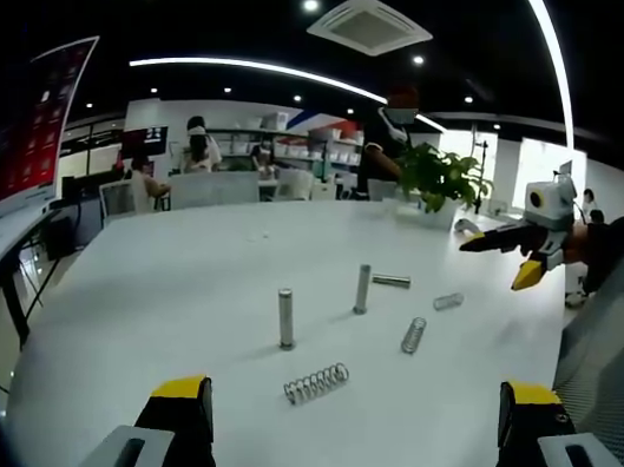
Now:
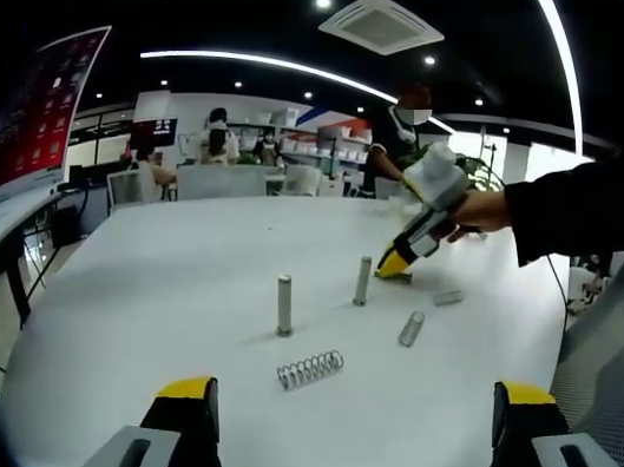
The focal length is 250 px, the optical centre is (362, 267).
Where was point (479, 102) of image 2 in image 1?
[469, 99]
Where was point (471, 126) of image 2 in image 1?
[461, 124]
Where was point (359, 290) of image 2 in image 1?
[359, 298]
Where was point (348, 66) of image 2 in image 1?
[337, 68]
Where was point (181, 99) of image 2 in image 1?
[171, 107]
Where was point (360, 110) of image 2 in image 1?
[350, 111]
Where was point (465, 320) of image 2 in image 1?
[465, 323]
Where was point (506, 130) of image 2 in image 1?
[497, 126]
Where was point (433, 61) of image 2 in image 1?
[422, 61]
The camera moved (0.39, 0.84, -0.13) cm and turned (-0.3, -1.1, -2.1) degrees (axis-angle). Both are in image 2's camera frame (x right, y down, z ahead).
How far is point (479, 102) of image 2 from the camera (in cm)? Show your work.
Match in image 1: (469, 99)
Lens distortion: too large to triangulate
Depth by eye: about 337.7 cm
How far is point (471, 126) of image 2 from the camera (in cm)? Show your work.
Match in image 1: (461, 124)
Lens distortion: too large to triangulate
Depth by eye: about 442.6 cm
